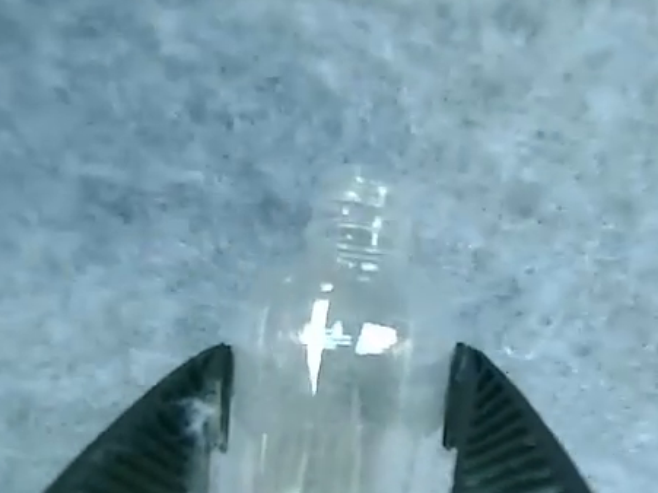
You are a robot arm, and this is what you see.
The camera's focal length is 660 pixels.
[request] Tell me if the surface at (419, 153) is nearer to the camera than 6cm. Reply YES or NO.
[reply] NO
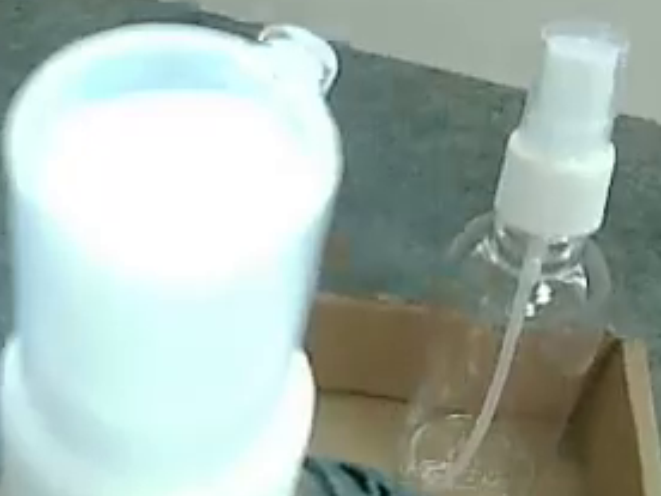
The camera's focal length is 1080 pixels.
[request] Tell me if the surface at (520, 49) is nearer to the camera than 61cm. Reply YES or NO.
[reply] YES
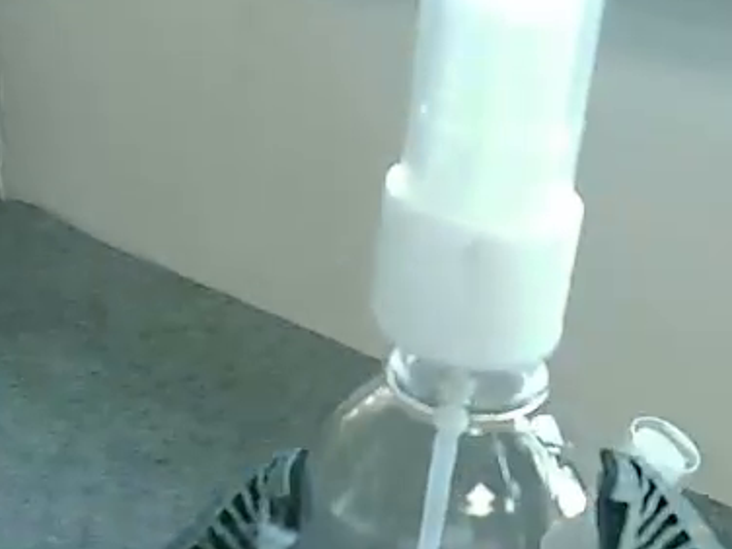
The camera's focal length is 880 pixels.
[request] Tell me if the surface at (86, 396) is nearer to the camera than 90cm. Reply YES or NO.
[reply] YES
